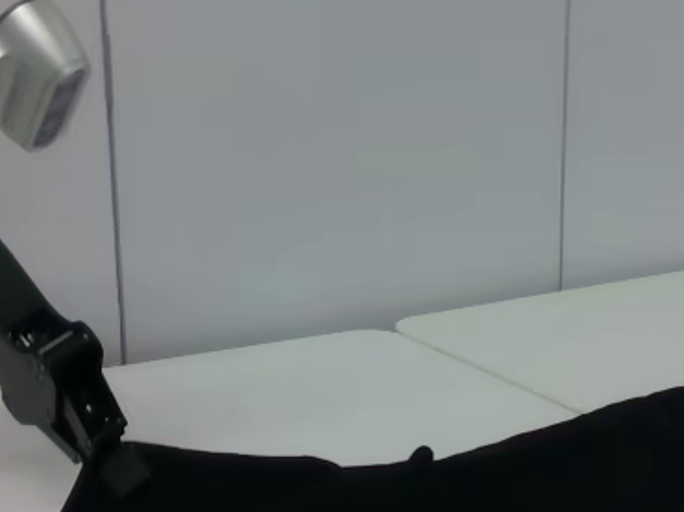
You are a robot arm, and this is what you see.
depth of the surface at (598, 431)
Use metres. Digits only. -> 0.641
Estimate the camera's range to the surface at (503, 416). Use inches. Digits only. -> 26.7
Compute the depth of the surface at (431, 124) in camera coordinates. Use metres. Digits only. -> 0.900
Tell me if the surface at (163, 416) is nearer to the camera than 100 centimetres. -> Yes
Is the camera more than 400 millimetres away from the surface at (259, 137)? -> Yes
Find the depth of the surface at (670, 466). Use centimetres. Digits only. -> 59.0
